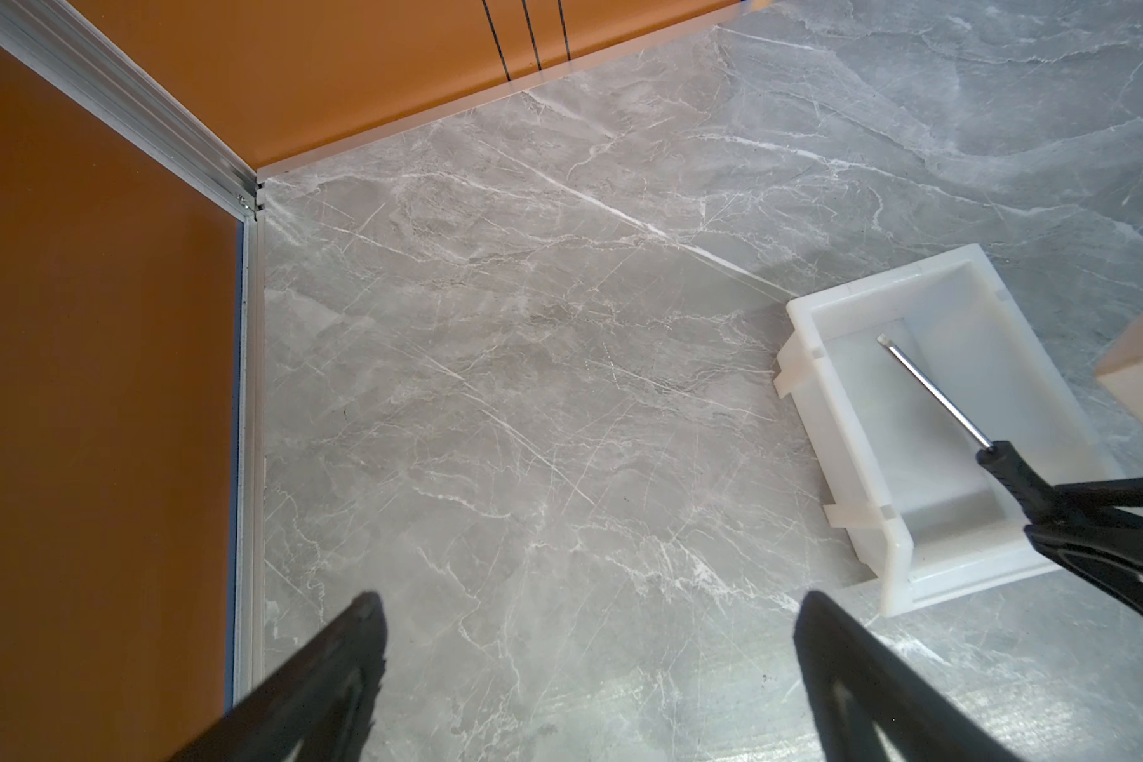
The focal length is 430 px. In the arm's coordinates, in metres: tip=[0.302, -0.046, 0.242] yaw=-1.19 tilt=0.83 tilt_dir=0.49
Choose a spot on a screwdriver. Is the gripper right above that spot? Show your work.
Screwdriver: at (1046, 506)
Spot straight below the gripper: (639, 563)
Offset right in the picture ≈ 0.190 m
Offset up in the picture ≈ 0.026 m
Picture right, in the arm's axes = (cos(yaw), sin(yaw)) = (cos(-1.19), sin(-1.19)) = (0.372, -0.928)
Picture up, in the arm's axes = (-sin(yaw), cos(yaw)) = (0.928, 0.372)
Move = offset right × picture right + offset up × picture up = 0.190 × (0.372, -0.928) + 0.026 × (0.928, 0.372) = (0.095, -0.167) m
New position = tip + move = (0.302, -0.046) + (0.095, -0.167) = (0.397, -0.213) m
Length of the move = √(0.095² + (-0.167)²) = 0.192 m
Lined up (within 0.02 m)? 0.192 ≥ 0.02, so no
